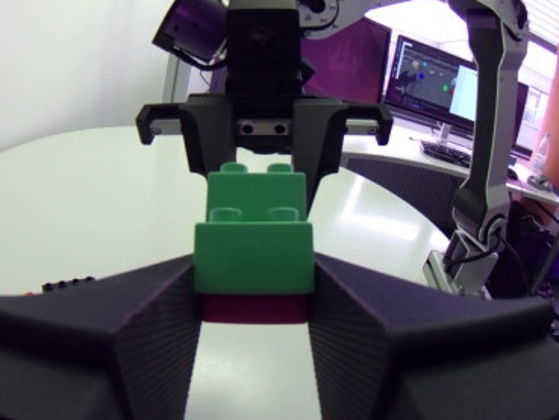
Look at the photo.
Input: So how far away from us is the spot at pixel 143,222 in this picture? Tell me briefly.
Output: 49.4cm, roughly.
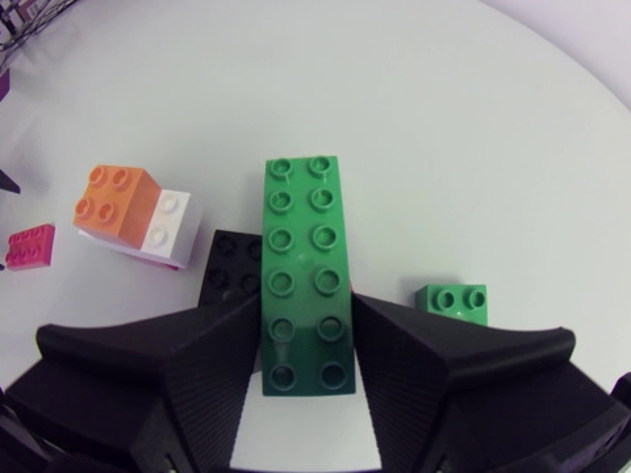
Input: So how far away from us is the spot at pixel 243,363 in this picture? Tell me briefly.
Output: 8.1cm, roughly.
